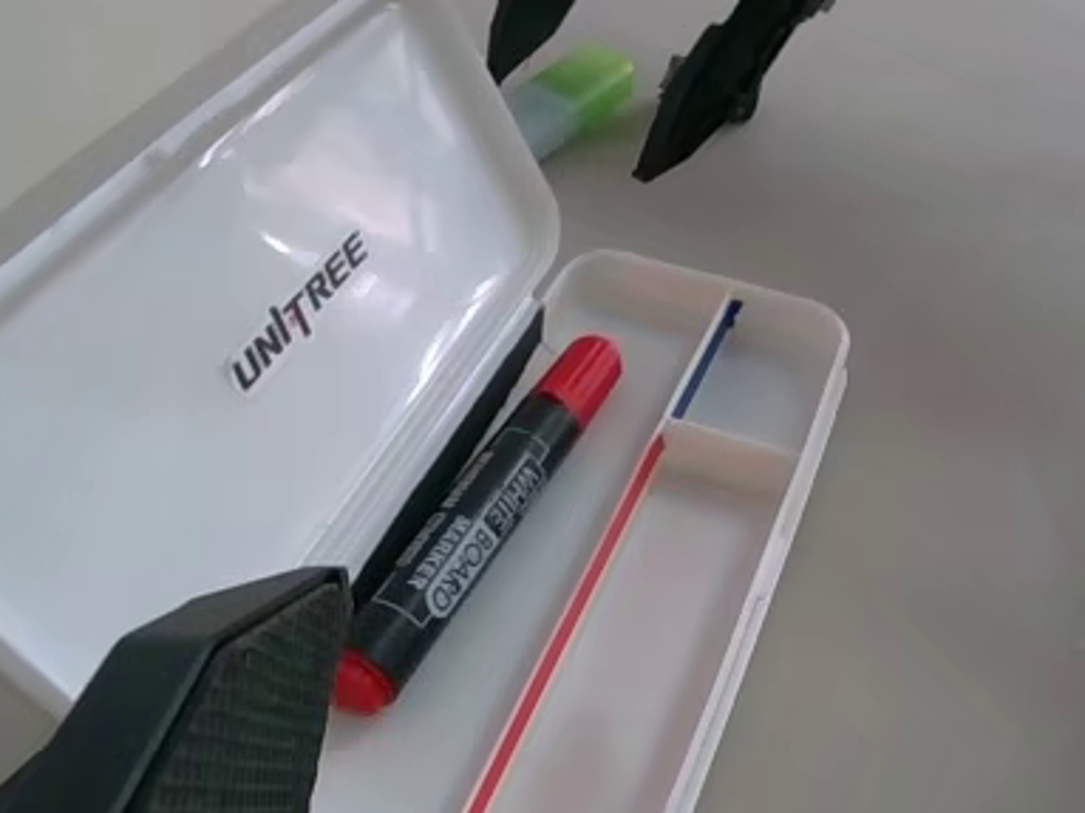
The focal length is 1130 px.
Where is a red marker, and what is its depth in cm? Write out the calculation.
Location: (500, 482)
Edge pixels: (444, 502), (502, 543)
Size in the image = √((502 − 444)² + (543 − 502)²) = 71 px
True size ≈ 1.8 cm
Distance from the camera = focal length × true size / size in the image = 1130 × 1.8 / 71 = 28.6 cm
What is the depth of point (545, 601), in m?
0.268
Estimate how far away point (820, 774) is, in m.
0.237
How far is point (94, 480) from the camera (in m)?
0.222
